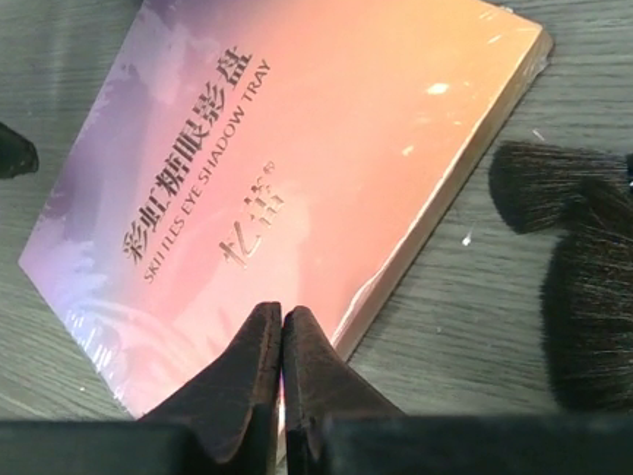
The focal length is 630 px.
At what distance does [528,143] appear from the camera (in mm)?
169

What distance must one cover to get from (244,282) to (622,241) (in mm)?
106

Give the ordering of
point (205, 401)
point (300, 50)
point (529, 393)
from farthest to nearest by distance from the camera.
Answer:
1. point (300, 50)
2. point (529, 393)
3. point (205, 401)

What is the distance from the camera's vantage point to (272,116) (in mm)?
194

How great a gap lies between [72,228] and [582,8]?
185mm

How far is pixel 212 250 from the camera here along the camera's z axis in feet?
0.677

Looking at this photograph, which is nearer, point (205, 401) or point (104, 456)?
point (104, 456)

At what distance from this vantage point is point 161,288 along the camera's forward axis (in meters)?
0.217

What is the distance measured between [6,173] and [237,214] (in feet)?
0.403

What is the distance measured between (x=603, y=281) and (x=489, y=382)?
0.038 metres

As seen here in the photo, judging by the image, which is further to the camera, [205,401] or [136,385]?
[136,385]

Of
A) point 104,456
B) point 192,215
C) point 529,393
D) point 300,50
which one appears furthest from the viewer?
point 192,215

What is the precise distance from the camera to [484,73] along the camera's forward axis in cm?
16.4

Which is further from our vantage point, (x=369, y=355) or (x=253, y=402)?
(x=369, y=355)

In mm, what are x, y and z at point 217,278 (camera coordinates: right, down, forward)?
(-32, 13, 204)

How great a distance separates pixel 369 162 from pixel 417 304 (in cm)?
4.3

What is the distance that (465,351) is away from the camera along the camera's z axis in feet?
0.561

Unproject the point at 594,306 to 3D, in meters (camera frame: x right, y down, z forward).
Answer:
(0.066, 0.017, 0.154)

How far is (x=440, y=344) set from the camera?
0.574 ft

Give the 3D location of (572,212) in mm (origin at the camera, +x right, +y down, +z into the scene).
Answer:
(64, -6, 160)

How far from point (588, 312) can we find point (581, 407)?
0.023m

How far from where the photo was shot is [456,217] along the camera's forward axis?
0.581ft

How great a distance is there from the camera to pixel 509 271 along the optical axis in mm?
167
